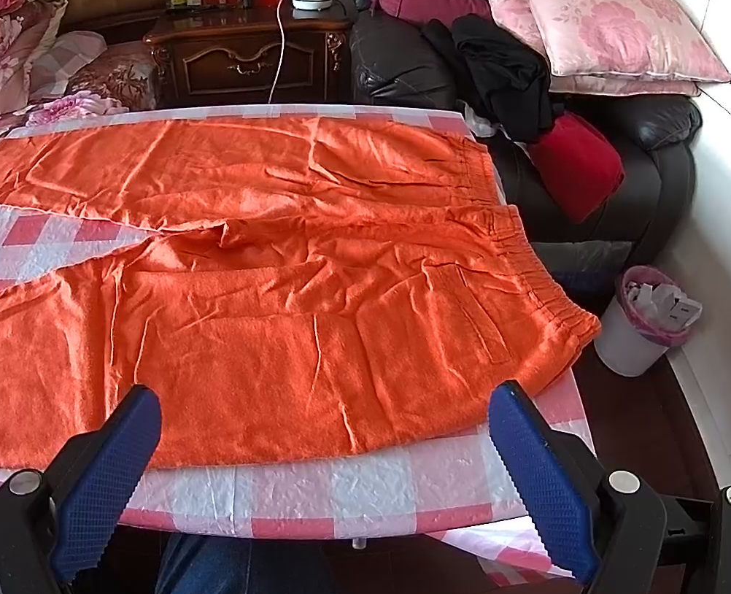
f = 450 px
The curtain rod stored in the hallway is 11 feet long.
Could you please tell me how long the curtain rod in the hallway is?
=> It is 11 feet long.
What's nearer the camera in this picture, the point at column 106, row 378 or the spot @ column 403, row 56?
=> The point at column 106, row 378
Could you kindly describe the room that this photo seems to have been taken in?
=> It looks like a living room in a home, with a black leather seat, floral cushions and a carved wooden cabinet.
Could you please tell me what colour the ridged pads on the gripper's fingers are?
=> The ridged pads on the gripper's fingers are blue.
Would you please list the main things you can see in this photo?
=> I can see a pair of trousers on a table with a checked cover, a dark wooden cabinet, a black leather seat, pink floral cushions, some dark and red fabric, a small bin and two gripper fingers.
